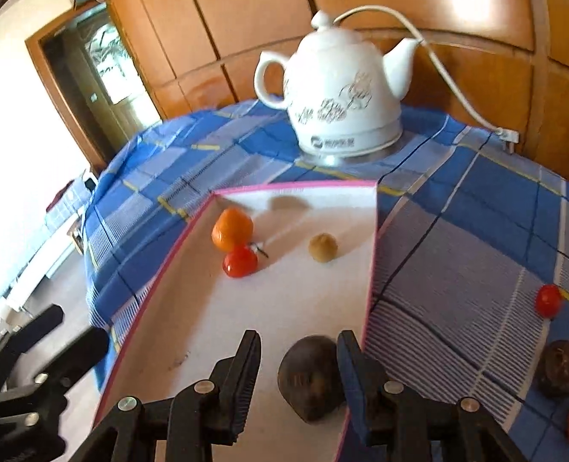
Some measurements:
Which is the closer of the two, point (146, 377) or point (95, 335)?
point (95, 335)
How much extra distance from the camera does point (483, 357) have compared with point (228, 389)? [mm] Number only.
52
600mm — is point (302, 110) closer than that to the camera? Answer yes or no.
yes
Check whether point (406, 238) lies at a greater depth than point (201, 141). Answer yes or no.
no
Could you work out the distance between point (95, 335) and point (406, 238)? [mm] Number only.
235
